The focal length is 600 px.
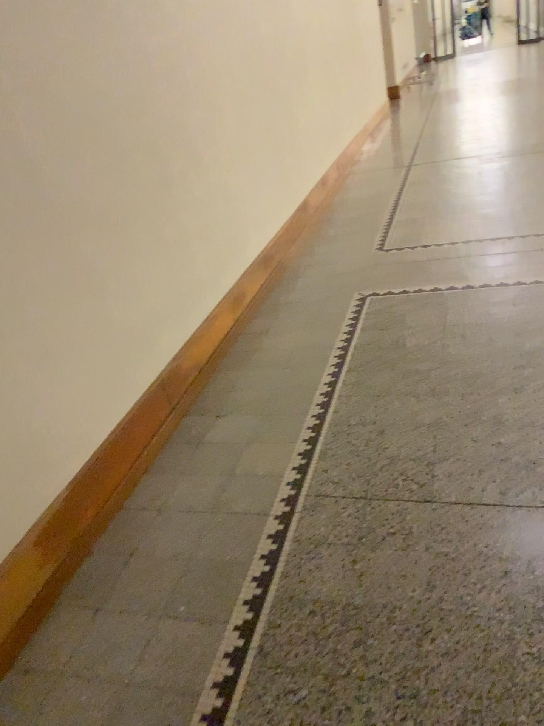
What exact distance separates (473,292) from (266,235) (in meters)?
1.37

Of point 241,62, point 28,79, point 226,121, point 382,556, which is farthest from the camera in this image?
point 241,62

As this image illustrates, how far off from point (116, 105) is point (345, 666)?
2011 millimetres

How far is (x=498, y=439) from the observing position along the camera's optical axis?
2037 mm

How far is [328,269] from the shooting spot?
3.82 m

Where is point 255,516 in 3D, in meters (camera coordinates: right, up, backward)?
(-0.05, -0.52, -1.93)

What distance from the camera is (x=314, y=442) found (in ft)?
7.32

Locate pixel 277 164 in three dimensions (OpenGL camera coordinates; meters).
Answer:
(0.05, 1.31, -4.13)

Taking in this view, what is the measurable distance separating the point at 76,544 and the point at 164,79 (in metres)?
1.93

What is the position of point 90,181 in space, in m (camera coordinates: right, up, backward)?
(-0.63, 0.60, -2.09)

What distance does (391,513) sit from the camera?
183cm

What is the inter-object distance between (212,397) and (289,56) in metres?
3.03

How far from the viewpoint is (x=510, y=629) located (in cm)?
141

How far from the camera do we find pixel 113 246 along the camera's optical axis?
2.21 m

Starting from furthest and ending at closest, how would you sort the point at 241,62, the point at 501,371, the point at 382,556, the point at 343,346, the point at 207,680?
the point at 241,62 → the point at 343,346 → the point at 501,371 → the point at 382,556 → the point at 207,680

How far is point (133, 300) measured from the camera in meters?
2.33

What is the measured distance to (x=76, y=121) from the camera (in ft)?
6.63

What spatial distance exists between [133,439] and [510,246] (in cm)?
255

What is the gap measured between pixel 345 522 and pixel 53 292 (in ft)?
3.79

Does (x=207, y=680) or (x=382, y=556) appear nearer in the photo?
(x=207, y=680)

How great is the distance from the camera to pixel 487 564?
62.8 inches

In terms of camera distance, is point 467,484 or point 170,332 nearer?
point 467,484

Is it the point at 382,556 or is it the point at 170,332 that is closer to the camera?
the point at 382,556
